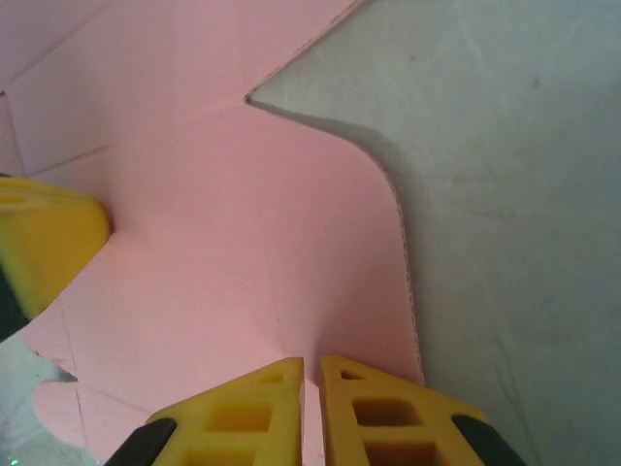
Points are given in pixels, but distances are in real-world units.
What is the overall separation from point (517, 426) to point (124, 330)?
0.450 ft

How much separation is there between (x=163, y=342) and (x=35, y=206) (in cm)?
6.0

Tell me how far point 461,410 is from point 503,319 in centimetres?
1.8

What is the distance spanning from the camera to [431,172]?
2.85 inches

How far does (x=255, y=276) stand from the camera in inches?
4.00

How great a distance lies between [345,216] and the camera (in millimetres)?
82

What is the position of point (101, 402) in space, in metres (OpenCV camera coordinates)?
(-0.097, 0.079, 0.179)

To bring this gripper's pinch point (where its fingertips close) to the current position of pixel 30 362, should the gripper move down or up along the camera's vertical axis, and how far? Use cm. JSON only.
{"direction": "down", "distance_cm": 4.3}

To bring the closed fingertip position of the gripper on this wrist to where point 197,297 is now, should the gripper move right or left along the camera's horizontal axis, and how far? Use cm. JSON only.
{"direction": "left", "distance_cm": 3.5}

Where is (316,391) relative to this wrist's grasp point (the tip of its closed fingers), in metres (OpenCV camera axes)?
(0.001, 0.006, 0.006)

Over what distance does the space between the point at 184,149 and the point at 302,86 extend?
4.2 centimetres

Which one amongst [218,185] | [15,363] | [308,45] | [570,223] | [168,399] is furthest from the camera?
[15,363]

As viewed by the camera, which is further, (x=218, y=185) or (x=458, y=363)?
(x=218, y=185)

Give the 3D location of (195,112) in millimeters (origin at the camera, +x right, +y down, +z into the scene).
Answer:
(-30, -33, 103)

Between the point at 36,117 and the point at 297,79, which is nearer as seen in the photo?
the point at 297,79

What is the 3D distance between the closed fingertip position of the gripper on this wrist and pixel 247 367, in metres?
0.027

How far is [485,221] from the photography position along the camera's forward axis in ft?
0.224

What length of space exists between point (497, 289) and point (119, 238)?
0.124 m

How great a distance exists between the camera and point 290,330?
0.321 ft

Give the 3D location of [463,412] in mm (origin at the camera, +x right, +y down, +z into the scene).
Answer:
(27, 30, 64)

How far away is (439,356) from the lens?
79 mm

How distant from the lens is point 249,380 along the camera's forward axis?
0.257ft

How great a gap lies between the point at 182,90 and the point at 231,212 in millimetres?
36

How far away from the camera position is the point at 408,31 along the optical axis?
70 mm

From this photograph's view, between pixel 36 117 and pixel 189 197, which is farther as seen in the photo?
pixel 36 117

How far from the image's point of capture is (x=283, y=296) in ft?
0.318

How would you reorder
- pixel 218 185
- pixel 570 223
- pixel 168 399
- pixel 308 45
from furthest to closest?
1. pixel 168 399
2. pixel 218 185
3. pixel 308 45
4. pixel 570 223
